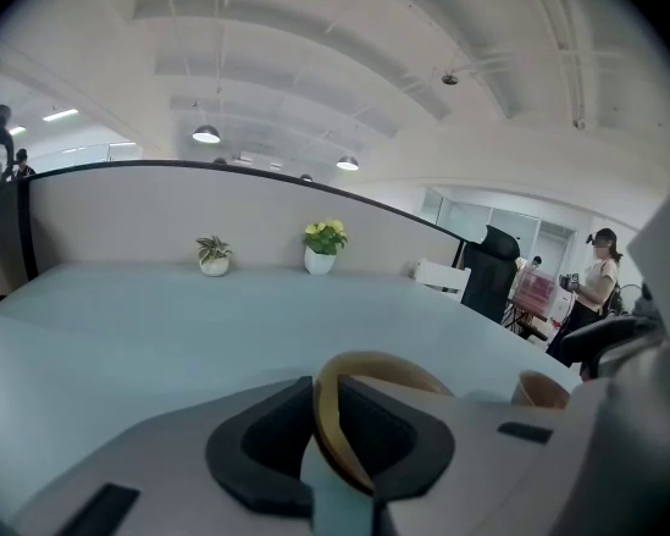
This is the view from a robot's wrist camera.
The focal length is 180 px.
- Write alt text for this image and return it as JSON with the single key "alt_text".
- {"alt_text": "Wide-angle view from a gripper above a pale blue table with two potted plants in white pots, a grey partition behind them and an office beyond."}
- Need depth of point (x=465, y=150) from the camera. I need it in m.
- 2.81 meters.
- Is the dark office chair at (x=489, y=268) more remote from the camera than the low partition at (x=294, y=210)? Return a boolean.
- True
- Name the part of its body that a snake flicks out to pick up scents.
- A snake flicks out its forked tongue to pick up scents.
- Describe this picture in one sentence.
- A gripper with black fingers holds a tan, round-rimmed object over a pale blue table with two small potted plants, in a bright office where people and chairs are visible in the background.
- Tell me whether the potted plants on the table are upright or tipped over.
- Both potted plants are standing upright.
